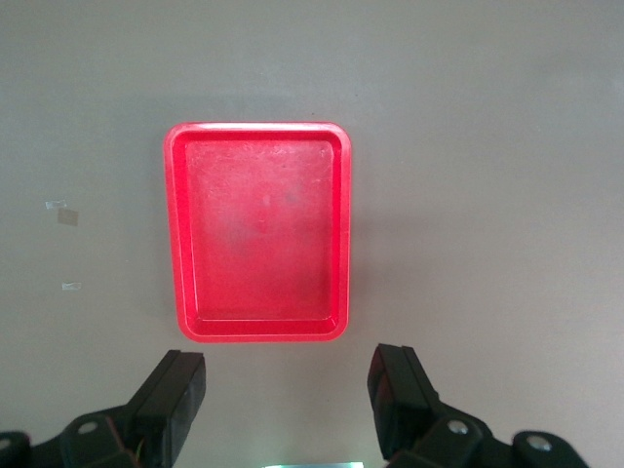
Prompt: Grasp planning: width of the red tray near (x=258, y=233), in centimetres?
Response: 26.6

